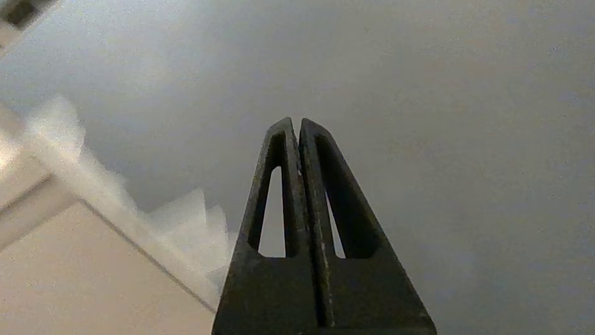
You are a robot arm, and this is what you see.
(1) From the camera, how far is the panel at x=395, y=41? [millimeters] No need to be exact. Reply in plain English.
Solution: 229 mm.
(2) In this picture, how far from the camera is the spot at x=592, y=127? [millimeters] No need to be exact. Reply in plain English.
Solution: About 268 mm from the camera.
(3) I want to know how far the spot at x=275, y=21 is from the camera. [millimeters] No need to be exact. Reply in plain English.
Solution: Looks like 214 mm.
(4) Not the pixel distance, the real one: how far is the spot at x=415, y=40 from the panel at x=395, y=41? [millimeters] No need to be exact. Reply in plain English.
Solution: Around 12 mm, point to point.
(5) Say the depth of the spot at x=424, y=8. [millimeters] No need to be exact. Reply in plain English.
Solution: The spot at x=424, y=8 sits about 222 mm away.
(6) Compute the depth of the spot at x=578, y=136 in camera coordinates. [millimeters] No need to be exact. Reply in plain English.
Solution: Its depth is about 270 mm.
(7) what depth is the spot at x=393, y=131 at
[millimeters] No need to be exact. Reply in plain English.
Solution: The depth is 257 mm.
